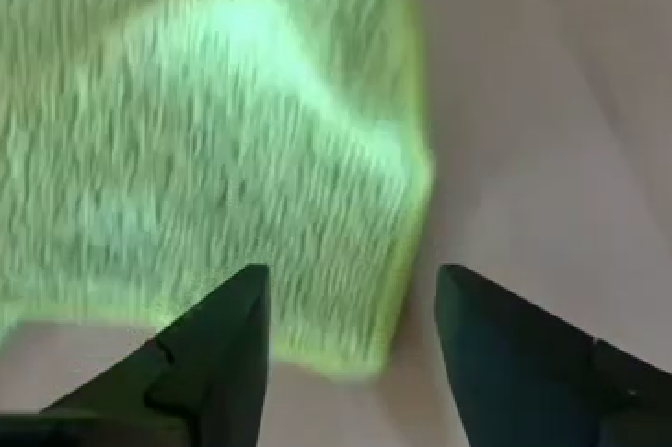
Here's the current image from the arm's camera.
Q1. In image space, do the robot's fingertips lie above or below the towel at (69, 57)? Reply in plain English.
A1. In the image, the robot's fingertips are below the towel at (69, 57).

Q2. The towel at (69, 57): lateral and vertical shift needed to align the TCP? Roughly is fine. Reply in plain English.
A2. Move 7 cm left and 4 cm up to align with the towel.

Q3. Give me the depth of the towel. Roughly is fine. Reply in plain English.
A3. I'd say 15 cm.

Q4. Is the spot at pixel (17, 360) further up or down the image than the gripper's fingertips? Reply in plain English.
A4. In the image, the spot at pixel (17, 360) appears further down.

